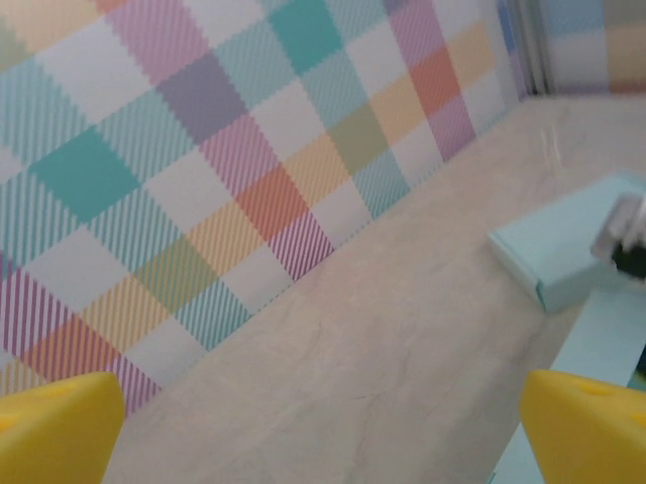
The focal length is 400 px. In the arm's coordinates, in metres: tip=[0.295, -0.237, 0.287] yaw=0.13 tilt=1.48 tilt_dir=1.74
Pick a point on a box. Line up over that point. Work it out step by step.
Box: pixel (565, 252)
Going straight down, the gripper lands: below the image
Gap right in the image ≈ 0.157 m
Gap up in the image ≈ 0.256 m
Image right, in the arm's axes = (cos(yaw), sin(yaw)) = (cos(0.13), sin(0.13)) = (0.992, 0.130)
Image up, in the arm's axes = (-sin(yaw), cos(yaw)) = (-0.130, 0.992)
Move = gap right * image right + gap up * image up = 0.157 * (0.992, 0.130) + 0.256 * (-0.130, 0.992) = (0.122, 0.274) m
New position = tip + move = (0.295, -0.237) + (0.122, 0.274) = (0.417, 0.037) m
Length of the move = sqrt(0.122^2 + 0.274^2) = 0.300 m
Lined up already (within 0.02 m)? 0.300 >= 0.02, so no
